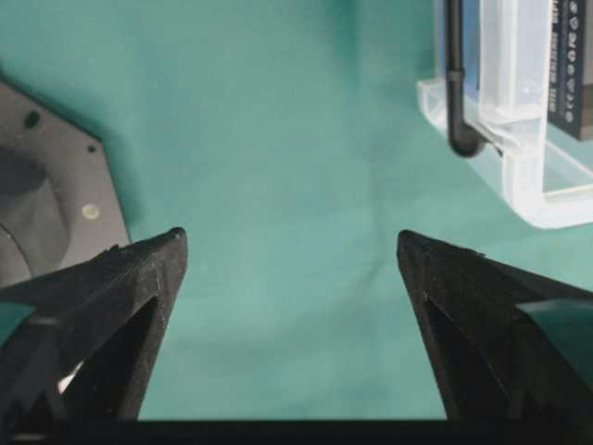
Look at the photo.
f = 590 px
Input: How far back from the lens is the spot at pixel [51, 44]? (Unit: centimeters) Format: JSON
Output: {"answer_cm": 37.4}
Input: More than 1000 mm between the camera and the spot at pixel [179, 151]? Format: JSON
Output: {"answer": false}
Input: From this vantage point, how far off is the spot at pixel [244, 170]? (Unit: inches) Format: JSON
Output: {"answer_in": 16.9}
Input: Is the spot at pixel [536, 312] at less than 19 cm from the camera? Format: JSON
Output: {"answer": true}
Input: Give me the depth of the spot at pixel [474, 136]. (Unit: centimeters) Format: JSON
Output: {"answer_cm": 32.5}
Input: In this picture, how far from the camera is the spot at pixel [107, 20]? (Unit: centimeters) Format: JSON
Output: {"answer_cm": 37.2}
